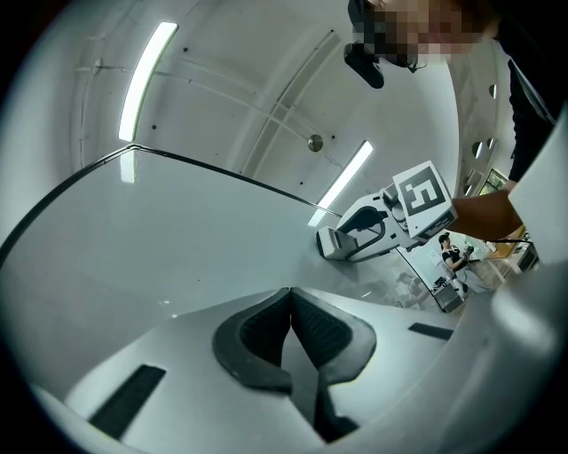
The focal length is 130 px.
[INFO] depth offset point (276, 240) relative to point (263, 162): -5.8 ft
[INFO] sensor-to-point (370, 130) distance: 7.2 ft
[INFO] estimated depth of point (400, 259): 1.9 ft
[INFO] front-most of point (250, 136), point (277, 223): point (277, 223)
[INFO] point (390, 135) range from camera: 7.5 ft
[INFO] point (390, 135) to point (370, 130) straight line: 2.2 ft
